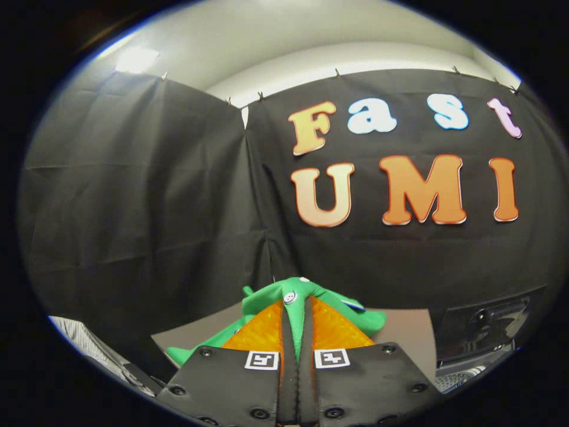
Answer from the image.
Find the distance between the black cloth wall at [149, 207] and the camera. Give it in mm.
556 millimetres
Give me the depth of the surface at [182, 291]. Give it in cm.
63.2 centimetres
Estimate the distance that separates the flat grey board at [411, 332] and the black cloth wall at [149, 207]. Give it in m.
0.834 metres
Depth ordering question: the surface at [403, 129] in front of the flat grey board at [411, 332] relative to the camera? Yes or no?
no
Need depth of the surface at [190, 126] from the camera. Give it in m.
0.727 metres
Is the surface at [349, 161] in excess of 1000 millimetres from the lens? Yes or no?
no
